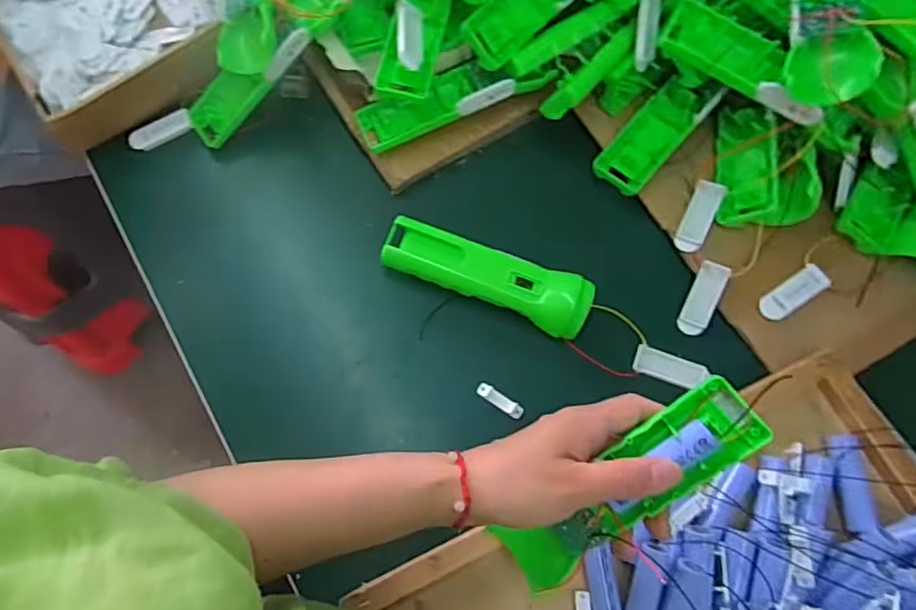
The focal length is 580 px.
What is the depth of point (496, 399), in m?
0.446
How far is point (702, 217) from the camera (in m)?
0.461
